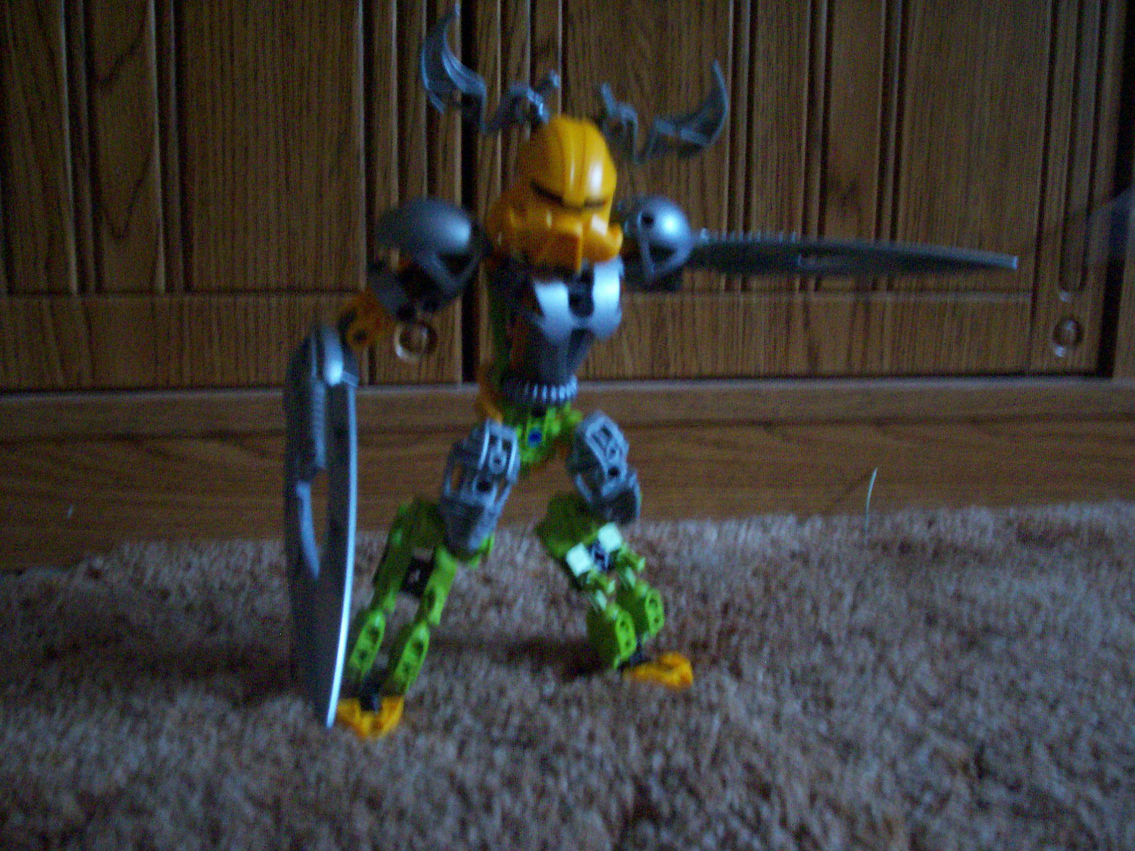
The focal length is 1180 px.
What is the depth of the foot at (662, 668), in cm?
40.8
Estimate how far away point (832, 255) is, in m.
0.367
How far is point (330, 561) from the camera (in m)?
0.355
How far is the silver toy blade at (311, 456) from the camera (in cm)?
36.0
